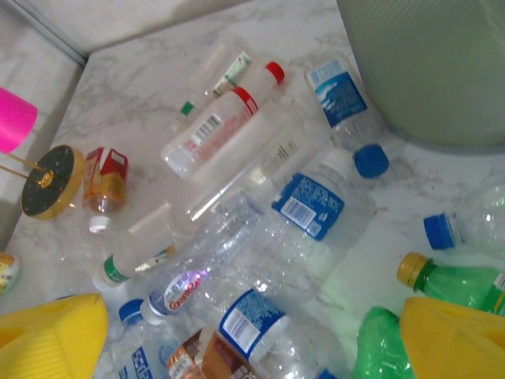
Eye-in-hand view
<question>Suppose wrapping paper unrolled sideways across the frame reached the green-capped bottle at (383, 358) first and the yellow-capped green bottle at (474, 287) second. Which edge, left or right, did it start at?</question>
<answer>left</answer>
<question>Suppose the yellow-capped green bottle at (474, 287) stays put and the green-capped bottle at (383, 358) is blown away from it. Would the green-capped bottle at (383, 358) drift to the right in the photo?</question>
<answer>no</answer>
